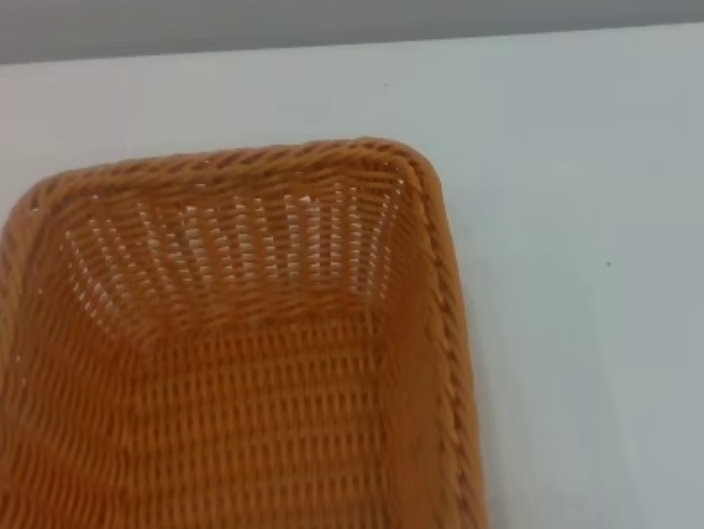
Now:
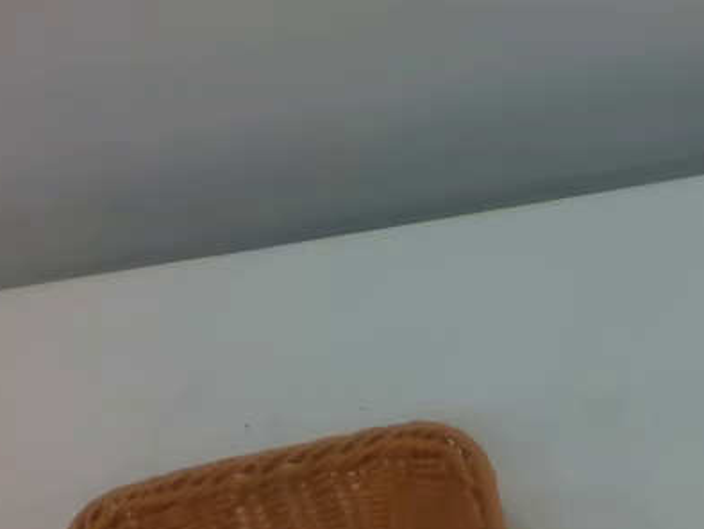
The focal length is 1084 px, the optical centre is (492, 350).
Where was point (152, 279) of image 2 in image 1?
[112, 58]
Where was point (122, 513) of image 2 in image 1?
[75, 190]
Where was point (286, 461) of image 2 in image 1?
[241, 161]
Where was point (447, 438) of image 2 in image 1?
[399, 152]
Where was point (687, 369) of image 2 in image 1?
[625, 164]
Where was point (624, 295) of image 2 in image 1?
[572, 103]
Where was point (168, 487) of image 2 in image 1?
[123, 170]
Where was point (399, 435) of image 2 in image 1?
[353, 146]
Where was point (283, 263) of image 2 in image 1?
[244, 54]
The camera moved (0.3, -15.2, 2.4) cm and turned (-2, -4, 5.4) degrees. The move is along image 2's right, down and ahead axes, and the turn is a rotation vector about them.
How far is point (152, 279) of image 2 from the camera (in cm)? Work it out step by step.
Match in image 1: (112, 58)
Lens distortion: small
Without the rotation = (112, 58) rotated by (2, 4, -5.4) degrees = (165, 57)
Shift in y = 57 − 279 = -222 px
Pixels from centre = 57 − 350 = -293 px
Depth = (focal length × move down − pixels from centre × move ahead) / shift = (1084 × (-15.2) − (-293) × 2.4) / (-222) = (-16476.8 − (-703.2)) / (-222) = -15773.6 / (-222) = 71.1 cm
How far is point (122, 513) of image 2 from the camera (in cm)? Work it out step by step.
Match in image 1: (75, 190)
Lens distortion: small
Without the rotation = (75, 190) rotated by (2, 4, -5.4) degrees = (143, 191)
Shift in y = 191 − 513 = -322 px
Pixels from centre = 191 − 350 = -159 px
Depth = (focal length × move down − pixels from centre × move ahead) / shift = (1084 × (-15.2) − (-159) × 2.4) / (-322) = (-16476.8 − (-381.6)) / (-322) = -16095.2 / (-322) = 50.0 cm
